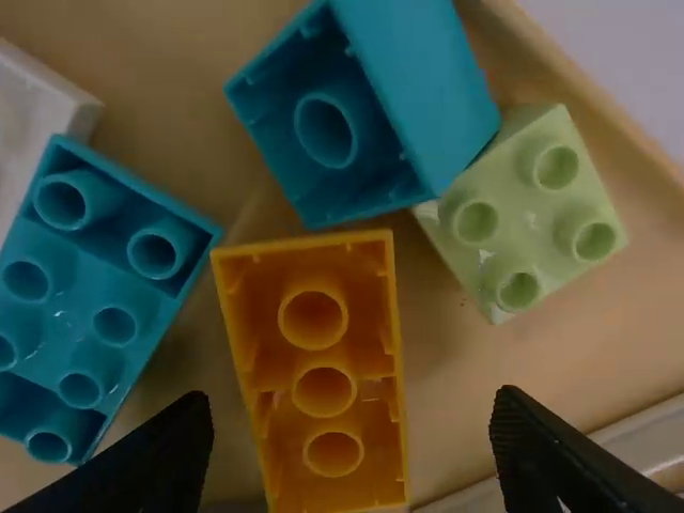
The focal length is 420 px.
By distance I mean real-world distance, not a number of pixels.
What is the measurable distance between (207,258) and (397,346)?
39 millimetres

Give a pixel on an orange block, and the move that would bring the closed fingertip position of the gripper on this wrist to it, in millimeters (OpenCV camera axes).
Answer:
(374, 469), offset (5, 13, -1)

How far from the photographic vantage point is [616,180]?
9.2cm

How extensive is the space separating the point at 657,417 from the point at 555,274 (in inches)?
2.81

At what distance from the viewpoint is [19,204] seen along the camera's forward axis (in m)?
0.078

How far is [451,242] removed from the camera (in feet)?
0.255

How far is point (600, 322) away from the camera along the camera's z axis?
106 mm

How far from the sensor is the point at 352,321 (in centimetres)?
8.6

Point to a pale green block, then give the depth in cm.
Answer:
(533,218), 7.5 cm

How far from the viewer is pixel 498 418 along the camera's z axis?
9.1cm

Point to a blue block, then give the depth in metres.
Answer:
(428, 86), 0.064 metres

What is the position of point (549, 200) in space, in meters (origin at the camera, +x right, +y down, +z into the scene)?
(0.035, -0.011, 0.074)

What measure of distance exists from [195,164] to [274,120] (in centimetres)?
2.4

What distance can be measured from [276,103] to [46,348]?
0.066m

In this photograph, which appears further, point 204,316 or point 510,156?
point 204,316

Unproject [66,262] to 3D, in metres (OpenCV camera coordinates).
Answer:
(-0.052, 0.000, 0.075)

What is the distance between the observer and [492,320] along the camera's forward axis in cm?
8.3

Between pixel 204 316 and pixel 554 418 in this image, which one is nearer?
pixel 554 418

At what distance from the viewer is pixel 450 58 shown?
67mm

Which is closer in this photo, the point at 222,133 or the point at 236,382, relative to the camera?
the point at 222,133
